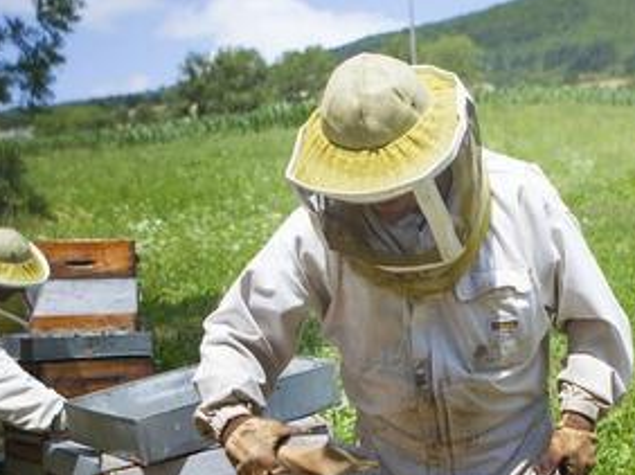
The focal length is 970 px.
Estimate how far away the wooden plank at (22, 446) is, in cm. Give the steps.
Opposite edges: (3, 438), (48, 438)
Physical size ≈ 23.2 cm
Size in pixels = 48 − 3 = 45 px
Depth = focal length × physical size ÷ size in pixels = 970 × 23.2 ÷ 45 = 500.1 cm
